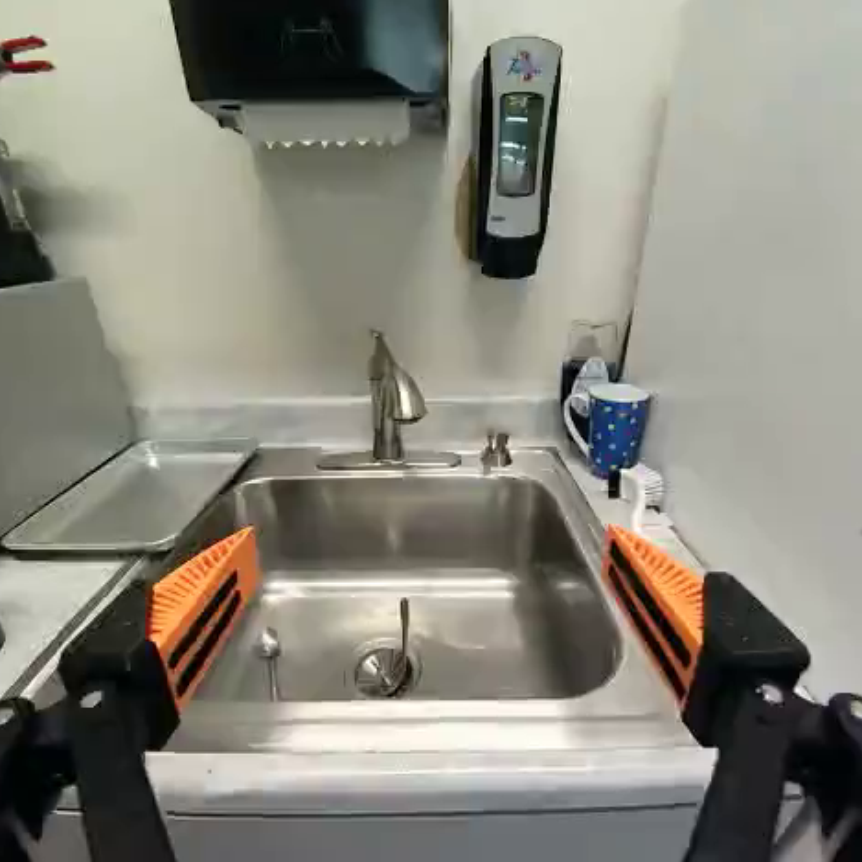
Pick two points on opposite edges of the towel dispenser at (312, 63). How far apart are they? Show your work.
Real size ~ 28.9 cm
Edges: (181, 63), (445, 63)
Size in pixels = 445 - 181 = 264 px
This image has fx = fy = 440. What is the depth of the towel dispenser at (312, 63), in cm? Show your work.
Distance = focal length * real size / size in pixels = 440 * 28.9 / 264 = 48.2 cm
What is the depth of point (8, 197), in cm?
62.2
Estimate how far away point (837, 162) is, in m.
0.353
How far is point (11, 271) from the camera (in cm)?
59.3
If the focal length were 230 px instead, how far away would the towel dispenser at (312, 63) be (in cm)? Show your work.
Distance = focal length * real size / size in pixels = 230 * 28.9 / 264 = 25.2 cm
